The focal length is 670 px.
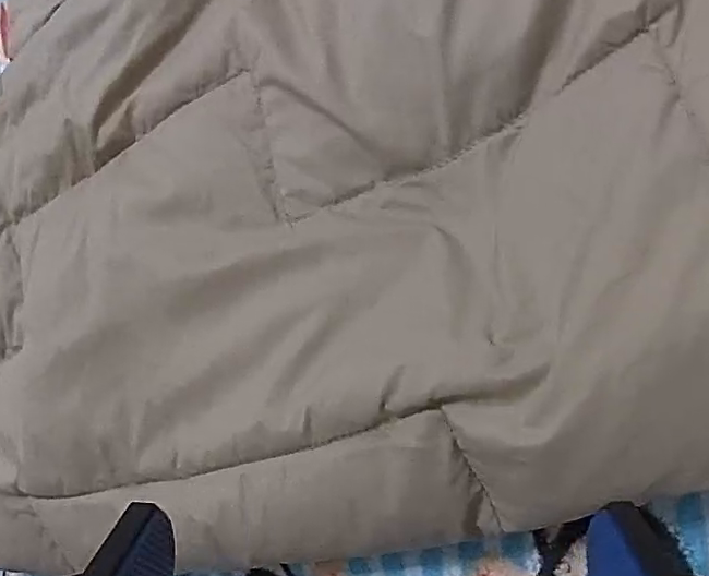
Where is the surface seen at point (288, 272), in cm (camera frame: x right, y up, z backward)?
(-1.9, 0.5, -19.4)

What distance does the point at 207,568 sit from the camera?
224 mm

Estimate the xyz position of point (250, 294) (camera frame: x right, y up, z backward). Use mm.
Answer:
(-31, -2, -199)

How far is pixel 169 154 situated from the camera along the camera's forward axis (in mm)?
223

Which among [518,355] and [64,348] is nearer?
[518,355]

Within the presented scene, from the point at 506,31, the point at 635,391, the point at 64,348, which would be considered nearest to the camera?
the point at 635,391

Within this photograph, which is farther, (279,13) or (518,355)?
(279,13)

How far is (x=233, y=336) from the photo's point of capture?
200 mm

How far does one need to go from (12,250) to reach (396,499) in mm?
212

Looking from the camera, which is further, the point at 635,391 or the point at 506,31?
the point at 506,31

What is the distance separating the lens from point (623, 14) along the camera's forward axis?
0.143 m

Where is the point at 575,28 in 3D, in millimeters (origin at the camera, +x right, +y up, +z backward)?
(54, 65, -152)

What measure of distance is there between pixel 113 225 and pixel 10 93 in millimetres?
148

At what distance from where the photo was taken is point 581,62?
15.2 centimetres

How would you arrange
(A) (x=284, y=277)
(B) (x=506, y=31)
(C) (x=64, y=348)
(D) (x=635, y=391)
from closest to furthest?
(D) (x=635, y=391)
(B) (x=506, y=31)
(A) (x=284, y=277)
(C) (x=64, y=348)

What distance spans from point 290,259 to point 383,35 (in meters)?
0.070

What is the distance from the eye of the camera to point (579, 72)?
0.152 m

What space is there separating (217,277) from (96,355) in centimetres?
6.0

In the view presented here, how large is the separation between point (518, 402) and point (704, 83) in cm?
8.5

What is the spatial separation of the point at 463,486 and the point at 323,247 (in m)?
0.077

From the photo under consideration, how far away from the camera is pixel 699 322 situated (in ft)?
0.406

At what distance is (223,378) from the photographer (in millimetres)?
202

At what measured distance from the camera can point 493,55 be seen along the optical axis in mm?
164
